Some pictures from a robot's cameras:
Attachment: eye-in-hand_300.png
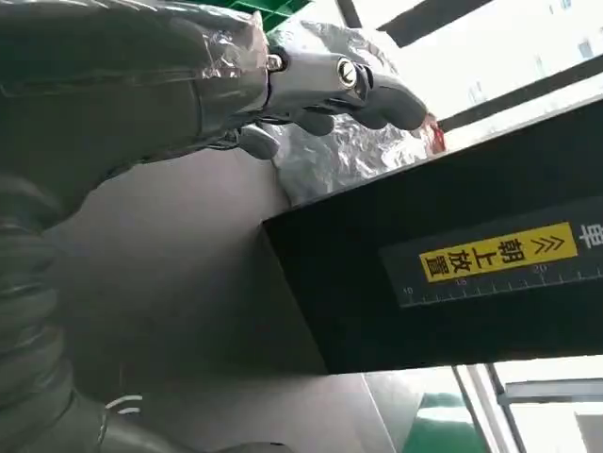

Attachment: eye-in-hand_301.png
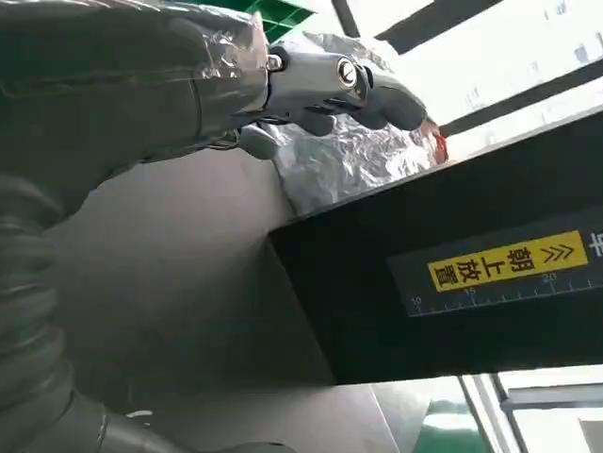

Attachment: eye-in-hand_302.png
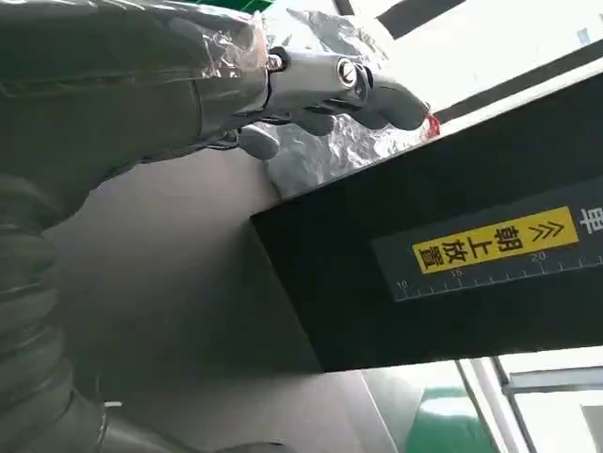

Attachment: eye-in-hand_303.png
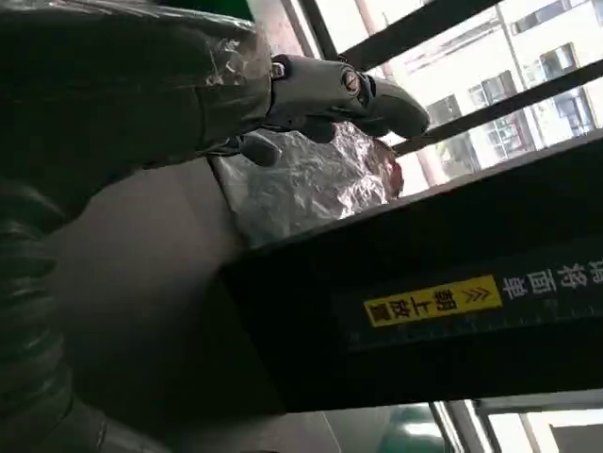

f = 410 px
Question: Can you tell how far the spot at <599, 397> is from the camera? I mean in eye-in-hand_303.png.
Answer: about 1622 millimeters

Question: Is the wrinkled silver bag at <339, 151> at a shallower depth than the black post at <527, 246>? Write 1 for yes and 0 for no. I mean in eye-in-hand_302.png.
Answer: 0

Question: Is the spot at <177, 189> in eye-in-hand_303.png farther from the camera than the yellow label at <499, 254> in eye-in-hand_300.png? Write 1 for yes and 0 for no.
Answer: 1

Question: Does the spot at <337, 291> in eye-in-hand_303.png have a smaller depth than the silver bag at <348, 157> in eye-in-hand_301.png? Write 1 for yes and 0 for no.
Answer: 1

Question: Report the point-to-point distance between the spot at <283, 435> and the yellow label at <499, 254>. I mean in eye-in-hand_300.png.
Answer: about 182 millimeters

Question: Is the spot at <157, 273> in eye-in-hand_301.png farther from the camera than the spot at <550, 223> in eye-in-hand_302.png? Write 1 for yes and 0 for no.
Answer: 1

